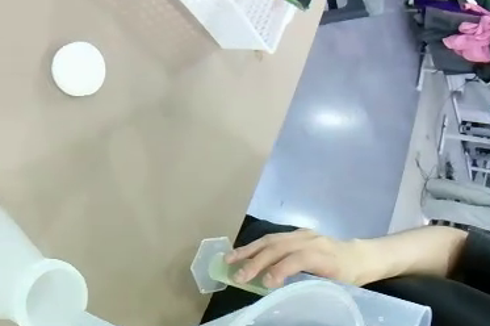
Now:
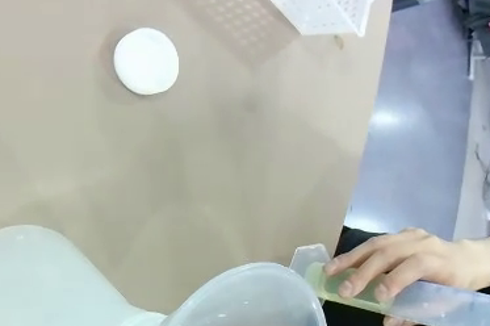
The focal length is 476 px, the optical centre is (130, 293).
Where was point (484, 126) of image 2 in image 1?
[427, 136]
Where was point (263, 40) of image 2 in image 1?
[185, 52]
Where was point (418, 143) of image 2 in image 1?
[357, 147]
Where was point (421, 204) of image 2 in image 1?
[354, 204]
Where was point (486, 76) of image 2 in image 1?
[435, 89]
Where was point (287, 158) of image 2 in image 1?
[196, 153]
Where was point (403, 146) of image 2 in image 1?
[342, 148]
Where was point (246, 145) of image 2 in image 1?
[159, 141]
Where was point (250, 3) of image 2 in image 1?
[177, 20]
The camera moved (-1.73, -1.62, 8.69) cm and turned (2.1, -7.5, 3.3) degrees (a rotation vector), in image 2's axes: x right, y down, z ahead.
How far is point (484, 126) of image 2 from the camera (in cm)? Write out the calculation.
In image 1: (427, 136)
Lens distortion: too large to triangulate
Estimated depth ≈ 301.2 cm
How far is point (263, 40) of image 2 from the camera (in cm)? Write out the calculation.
In image 1: (185, 52)
Lens distortion: too large to triangulate
Estimated depth ≈ 40.9 cm
